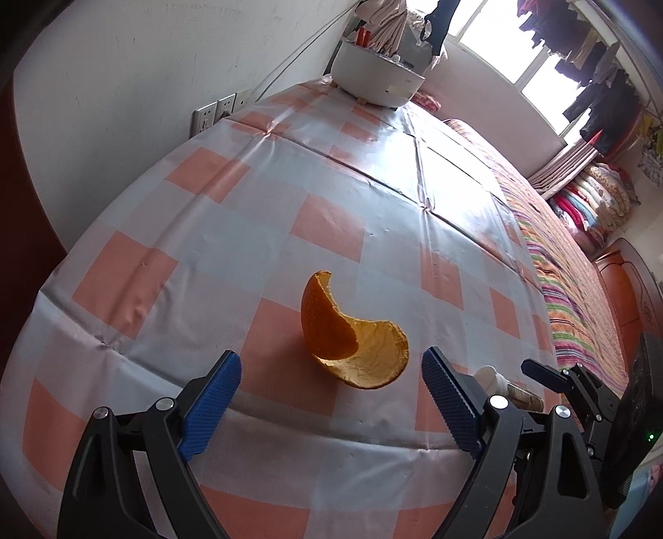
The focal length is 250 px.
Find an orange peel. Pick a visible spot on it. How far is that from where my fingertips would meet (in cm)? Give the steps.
Where the fingertips would meet: pixel (330, 348), depth ≈ 13.1 cm
Orange peel: pixel (367, 354), depth ≈ 13.0 cm
Forward = object depth - fingertip depth = 13.0 - 13.1 = -0.1 cm
Right of the fingertips ≈ 1.9 cm
Down from the fingertips ≈ 0.4 cm
Distance = sqrt(forward^2 + right^2 + down^2) = sqrt((-0.1)^2 + 1.9^2 + 0.4^2) = 1.9 cm
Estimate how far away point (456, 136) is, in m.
0.644
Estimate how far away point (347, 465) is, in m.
0.111
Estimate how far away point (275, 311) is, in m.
0.144
